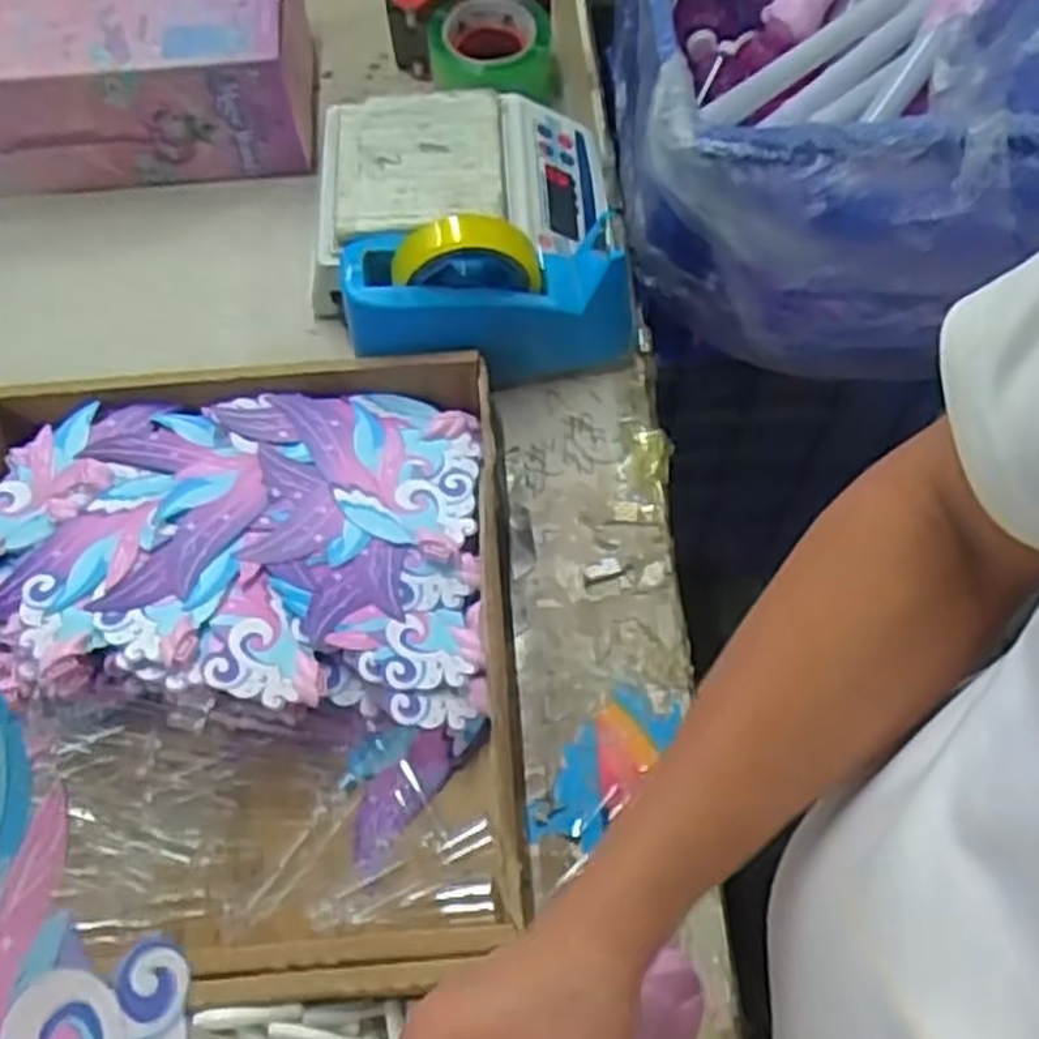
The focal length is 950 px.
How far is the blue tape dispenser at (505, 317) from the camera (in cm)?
66.2
